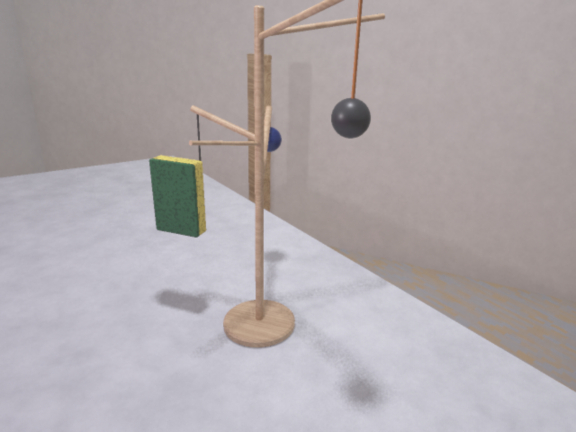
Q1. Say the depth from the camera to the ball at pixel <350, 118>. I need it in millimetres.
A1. About 422mm from the camera.

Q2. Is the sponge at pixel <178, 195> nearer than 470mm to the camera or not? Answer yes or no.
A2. No.

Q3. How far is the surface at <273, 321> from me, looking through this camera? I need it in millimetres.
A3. The depth is 704mm.

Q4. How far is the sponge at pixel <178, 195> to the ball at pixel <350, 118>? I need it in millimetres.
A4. Straight line: 322mm.

